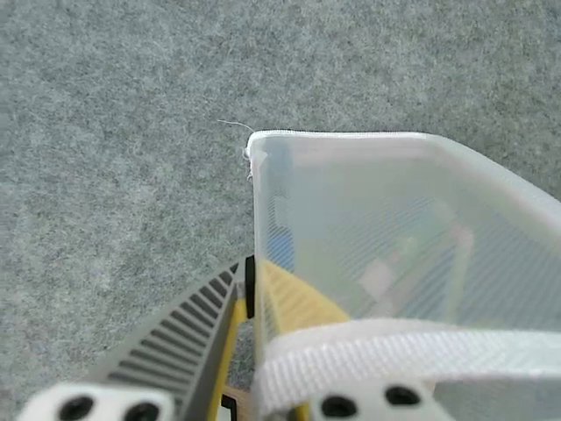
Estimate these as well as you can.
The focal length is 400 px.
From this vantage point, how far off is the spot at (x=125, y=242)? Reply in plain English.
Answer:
The distance between the lens and the spot at (x=125, y=242) is 25.3 centimetres.
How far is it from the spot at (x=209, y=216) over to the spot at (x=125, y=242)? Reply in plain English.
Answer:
The spot at (x=209, y=216) and the spot at (x=125, y=242) sit about 5.4 centimetres from each other.
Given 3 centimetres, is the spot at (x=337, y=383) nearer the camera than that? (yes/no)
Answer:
no
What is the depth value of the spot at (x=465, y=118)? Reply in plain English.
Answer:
In this image, the depth of the spot at (x=465, y=118) is roughly 27.7 centimetres.
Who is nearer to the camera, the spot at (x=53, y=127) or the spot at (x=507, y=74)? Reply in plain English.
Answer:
Of the spot at (x=53, y=127) and the spot at (x=507, y=74), the one in front from the camera's view is the spot at (x=53, y=127).
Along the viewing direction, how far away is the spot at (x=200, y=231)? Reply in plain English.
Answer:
The distance between the lens and the spot at (x=200, y=231) is 25.9 centimetres.
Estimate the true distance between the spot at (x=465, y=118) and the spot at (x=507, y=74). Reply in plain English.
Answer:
The direct distance between the spot at (x=465, y=118) and the spot at (x=507, y=74) works out to 4.4 centimetres.
